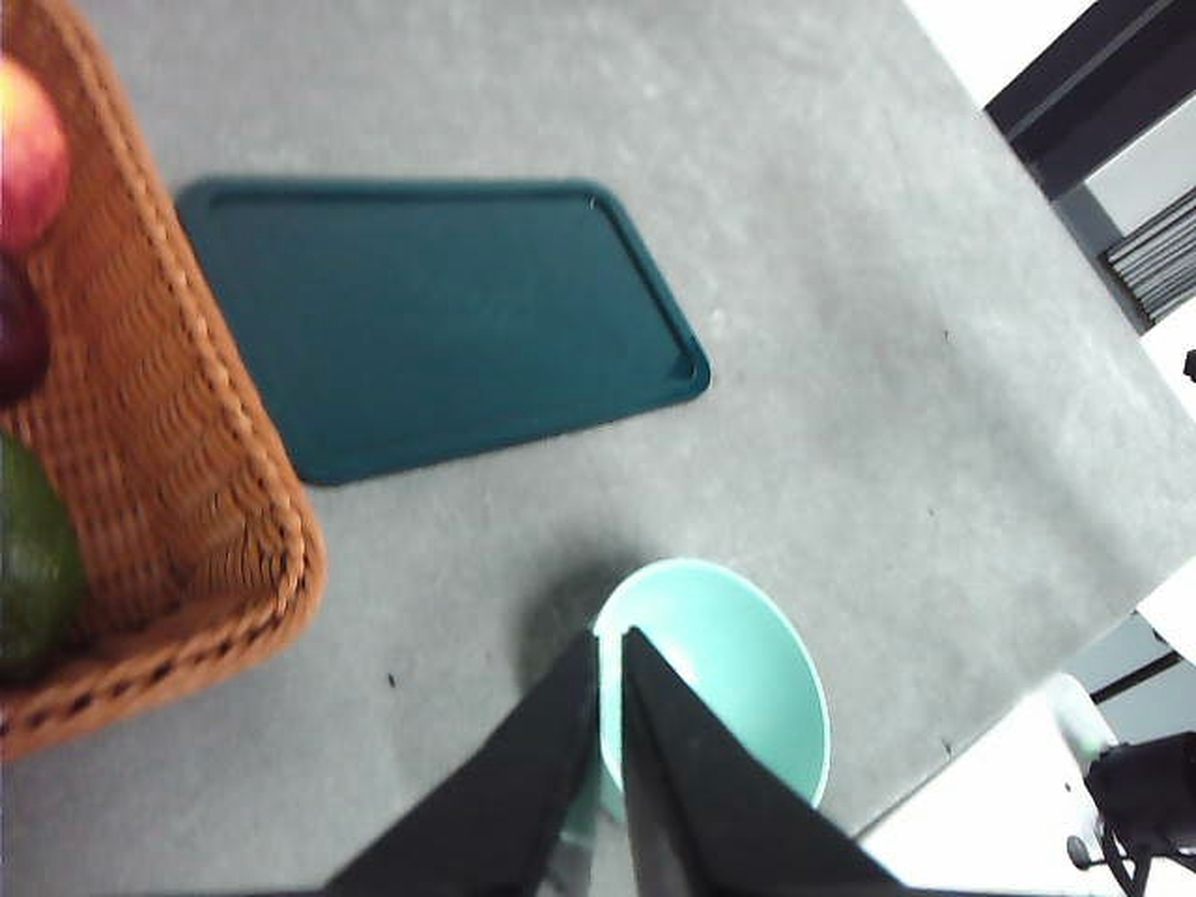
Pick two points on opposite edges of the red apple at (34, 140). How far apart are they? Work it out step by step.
True size ~ 5.7 cm
Opposite edges: (34, 79), (34, 242)
Size in pixels = 242 - 79 = 163 px
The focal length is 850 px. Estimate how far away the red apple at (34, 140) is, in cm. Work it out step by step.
Distance from the camera = focal length * true size / size in pixels = 850 * 5.7 / 163 = 29.7 cm
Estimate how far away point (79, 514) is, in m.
0.30
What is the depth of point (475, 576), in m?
0.38
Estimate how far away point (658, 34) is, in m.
0.68
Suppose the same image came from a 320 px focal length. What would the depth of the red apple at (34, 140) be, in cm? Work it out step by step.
Distance from the camera = focal length * true size / size in pixels = 320 * 5.7 / 163 = 11.2 cm
